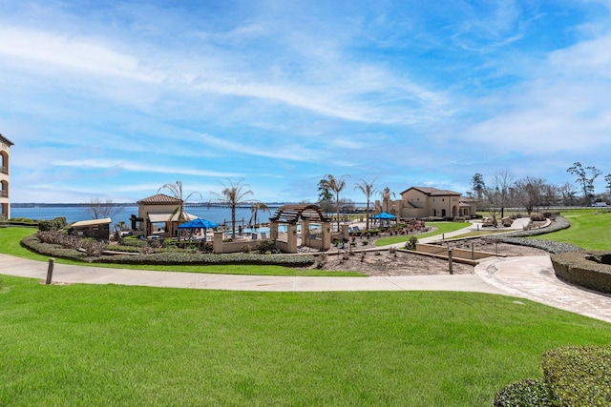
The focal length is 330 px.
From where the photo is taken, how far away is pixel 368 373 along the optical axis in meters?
4.59

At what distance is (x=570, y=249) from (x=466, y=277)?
11.9 m

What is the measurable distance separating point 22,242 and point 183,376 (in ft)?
69.5

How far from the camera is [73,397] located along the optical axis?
3896 mm

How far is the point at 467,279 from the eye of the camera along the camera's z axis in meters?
11.8

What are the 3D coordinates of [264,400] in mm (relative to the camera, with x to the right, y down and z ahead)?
(-484, 2357, 3902)

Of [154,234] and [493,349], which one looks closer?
[493,349]

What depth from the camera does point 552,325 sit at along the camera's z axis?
261 inches

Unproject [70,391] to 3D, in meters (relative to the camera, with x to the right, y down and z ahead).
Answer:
(-2.91, 2.32, 4.04)

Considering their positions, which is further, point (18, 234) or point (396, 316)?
point (18, 234)

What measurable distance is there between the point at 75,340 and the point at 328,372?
14.1ft

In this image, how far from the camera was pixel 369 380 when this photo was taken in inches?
173

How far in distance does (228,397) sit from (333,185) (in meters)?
34.6

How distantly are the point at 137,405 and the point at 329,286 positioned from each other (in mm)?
7347

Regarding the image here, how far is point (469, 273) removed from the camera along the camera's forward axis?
1356cm

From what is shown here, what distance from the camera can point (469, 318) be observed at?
6.91 metres

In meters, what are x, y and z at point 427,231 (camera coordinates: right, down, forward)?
(13.38, 3.04, 35.97)

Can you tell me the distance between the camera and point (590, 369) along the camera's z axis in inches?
133

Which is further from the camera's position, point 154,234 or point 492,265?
point 154,234

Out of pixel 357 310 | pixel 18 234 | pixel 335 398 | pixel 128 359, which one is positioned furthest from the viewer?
pixel 18 234

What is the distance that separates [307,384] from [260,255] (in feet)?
40.2

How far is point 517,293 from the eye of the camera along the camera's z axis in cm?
1009

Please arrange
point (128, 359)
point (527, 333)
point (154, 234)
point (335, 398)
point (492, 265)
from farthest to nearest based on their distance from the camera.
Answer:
1. point (154, 234)
2. point (492, 265)
3. point (527, 333)
4. point (128, 359)
5. point (335, 398)
